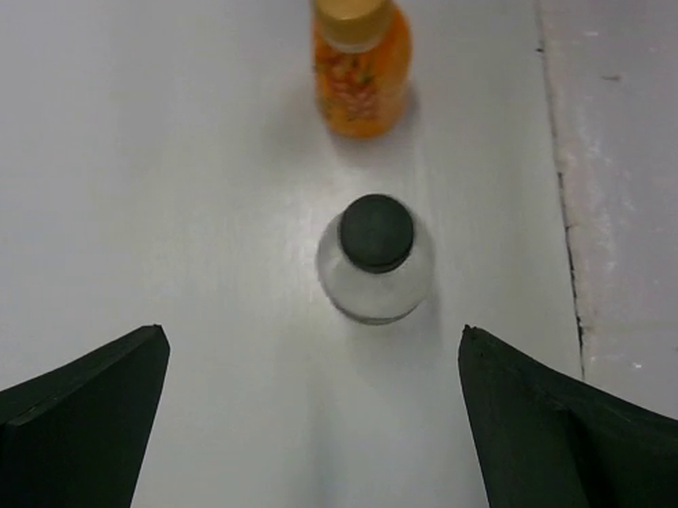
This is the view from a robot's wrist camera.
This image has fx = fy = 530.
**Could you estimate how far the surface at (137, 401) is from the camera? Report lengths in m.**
About 0.129 metres.

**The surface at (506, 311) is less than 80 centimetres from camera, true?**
Yes.

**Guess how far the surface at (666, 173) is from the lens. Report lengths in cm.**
About 34.2 centimetres.

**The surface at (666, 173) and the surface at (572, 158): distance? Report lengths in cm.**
About 5.8 centimetres.

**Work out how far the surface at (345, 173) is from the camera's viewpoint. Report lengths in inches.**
About 14.3 inches.

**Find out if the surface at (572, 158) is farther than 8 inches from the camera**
Yes.

